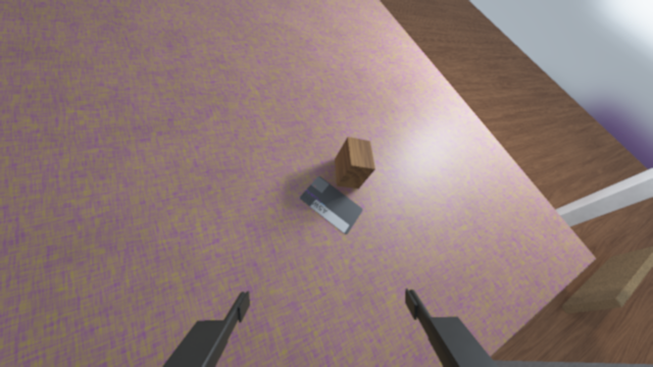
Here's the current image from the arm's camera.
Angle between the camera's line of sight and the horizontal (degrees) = 53
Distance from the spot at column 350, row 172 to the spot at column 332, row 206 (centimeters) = 6
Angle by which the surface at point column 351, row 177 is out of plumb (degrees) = 0
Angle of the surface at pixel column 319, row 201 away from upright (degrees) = 90
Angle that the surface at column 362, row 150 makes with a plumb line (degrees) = 90
